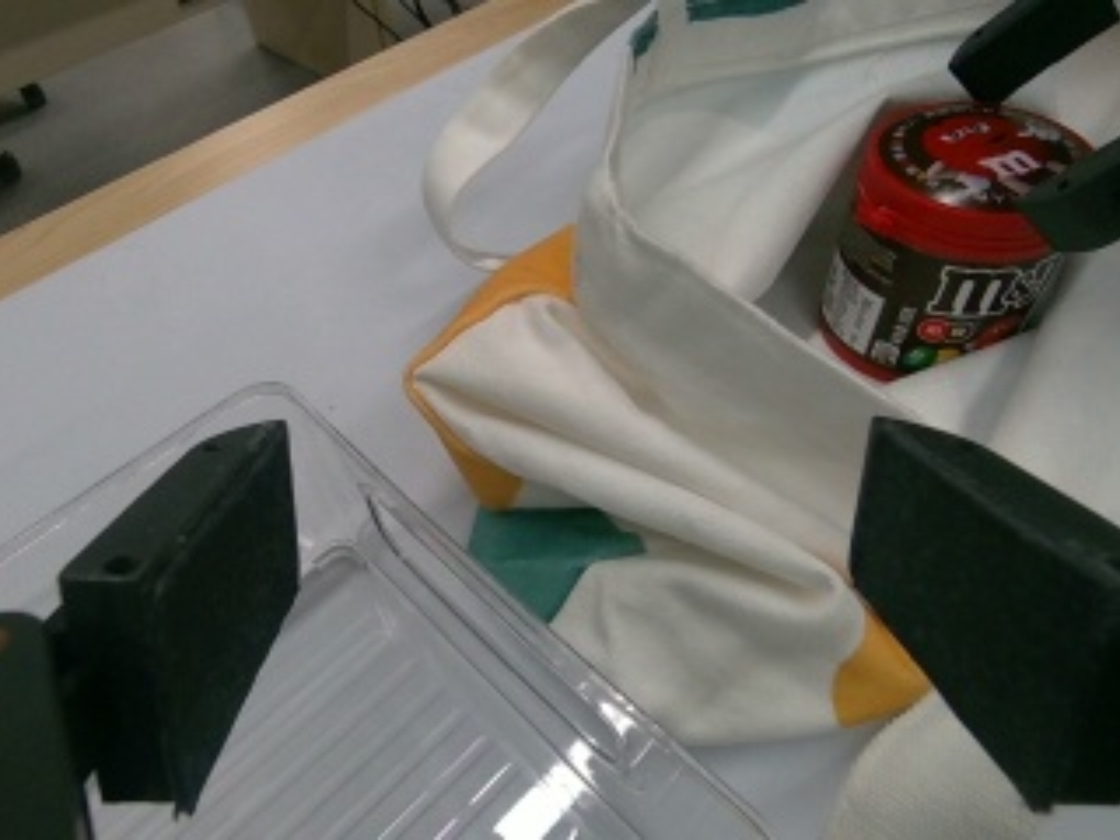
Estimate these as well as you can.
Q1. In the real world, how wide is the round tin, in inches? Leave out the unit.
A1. 2.6

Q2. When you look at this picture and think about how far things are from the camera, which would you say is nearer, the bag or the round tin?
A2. bag

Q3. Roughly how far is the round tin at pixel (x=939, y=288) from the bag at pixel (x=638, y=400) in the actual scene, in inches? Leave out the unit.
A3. 4.4

